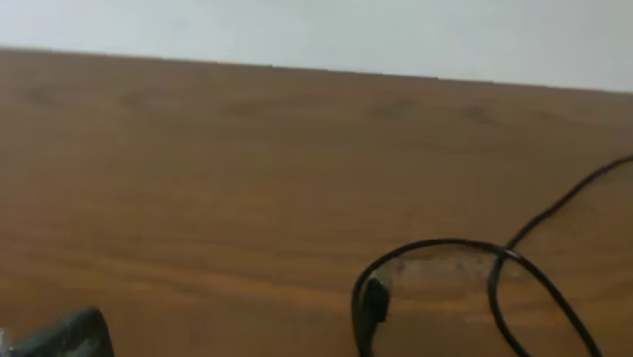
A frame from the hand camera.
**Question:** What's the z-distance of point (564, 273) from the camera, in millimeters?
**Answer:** 346 millimeters

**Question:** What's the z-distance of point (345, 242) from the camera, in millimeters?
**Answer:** 375 millimeters

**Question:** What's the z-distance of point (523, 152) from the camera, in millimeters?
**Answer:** 470 millimeters

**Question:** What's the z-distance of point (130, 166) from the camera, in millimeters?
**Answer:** 453 millimeters

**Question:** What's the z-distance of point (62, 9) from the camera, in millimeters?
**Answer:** 603 millimeters

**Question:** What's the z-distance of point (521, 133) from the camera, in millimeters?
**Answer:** 496 millimeters

